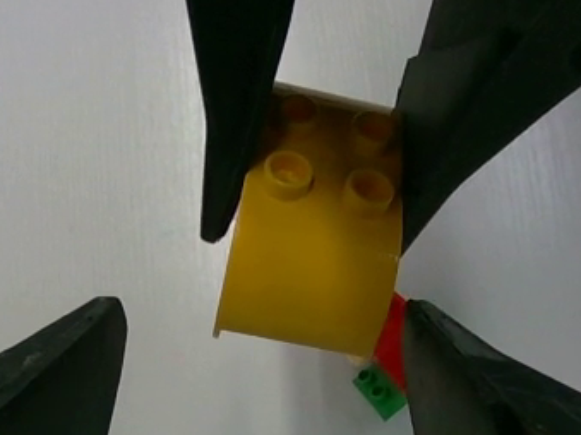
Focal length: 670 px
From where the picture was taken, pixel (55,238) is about 39.5 cm away.
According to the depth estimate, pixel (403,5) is 42.1 cm from the camera.
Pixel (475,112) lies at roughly 11.4 cm from the camera.
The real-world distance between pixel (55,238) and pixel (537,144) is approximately 29.4 cm.
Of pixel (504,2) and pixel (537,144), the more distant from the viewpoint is pixel (537,144).
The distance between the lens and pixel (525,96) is 11.0 cm.
